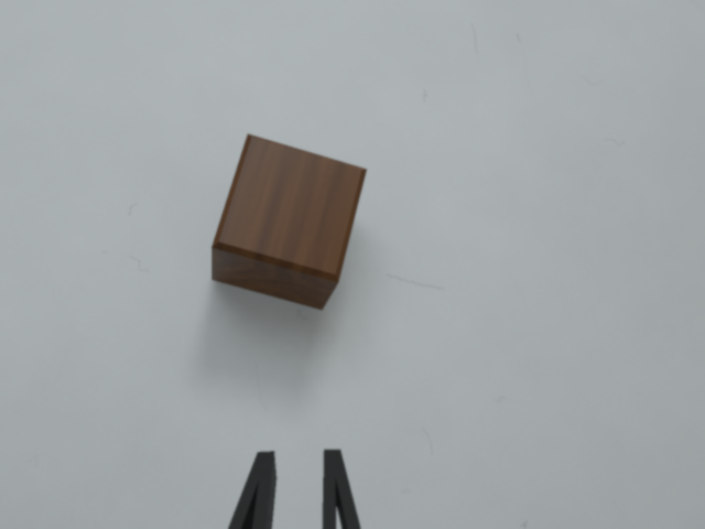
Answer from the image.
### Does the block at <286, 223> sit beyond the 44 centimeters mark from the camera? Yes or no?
No

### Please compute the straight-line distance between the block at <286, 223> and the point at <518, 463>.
9.8 centimeters

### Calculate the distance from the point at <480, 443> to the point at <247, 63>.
13.9 centimeters

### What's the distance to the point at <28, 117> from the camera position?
21.7 centimeters

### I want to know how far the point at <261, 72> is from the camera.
23.5 centimeters

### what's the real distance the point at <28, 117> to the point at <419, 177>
12.0 centimeters

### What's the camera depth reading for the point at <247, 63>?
23.5 centimeters

